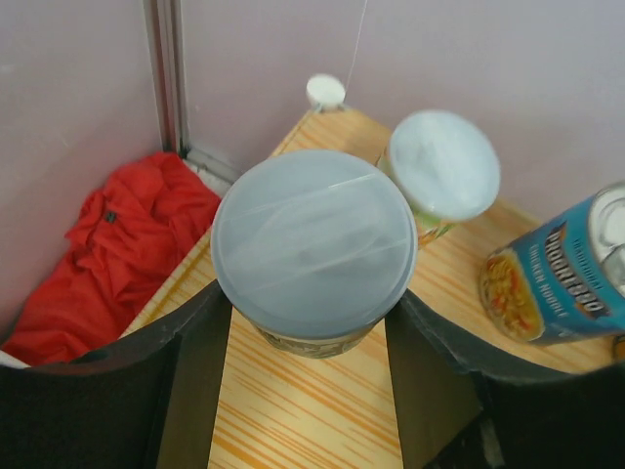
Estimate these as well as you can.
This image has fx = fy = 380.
**Which of these is closer to the viewer: the lidded tin located at (312, 239) or the point at (293, 439)?**
lidded tin located at (312, 239)

**Report the depth value at the blue tin located at (562, 278). [cm] Digits only.**
22.2

**Tell me how far into the scene the point at (246, 166) sits, measured from the camera. [cm] Digits only.**
64.5

**how far between the point at (113, 374) and the blue tin located at (562, 278)
[cm] Digits only.**
23.9

**Need depth of the point at (378, 149) from the camera. [cm] Digits only.**
32.8

**Please tell me the depth of the point at (113, 374) as seen from the camera. [cm] Digits only.**
6.5

